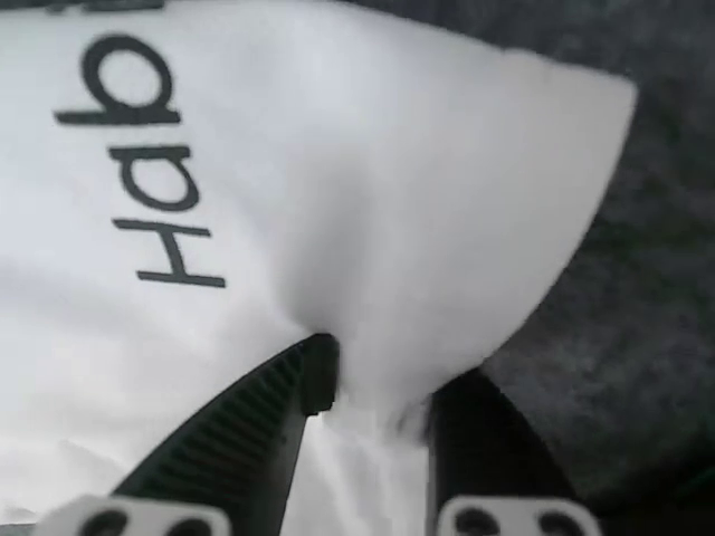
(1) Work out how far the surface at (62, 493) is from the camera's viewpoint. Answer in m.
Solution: The surface at (62, 493) sits about 0.162m away.
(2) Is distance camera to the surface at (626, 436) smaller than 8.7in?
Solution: yes
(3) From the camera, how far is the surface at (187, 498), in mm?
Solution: I'd say 79mm.
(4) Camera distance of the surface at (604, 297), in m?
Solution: That's 0.104m.
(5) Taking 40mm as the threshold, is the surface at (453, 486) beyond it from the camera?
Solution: yes
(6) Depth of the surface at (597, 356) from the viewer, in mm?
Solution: The surface at (597, 356) sits about 115mm away.
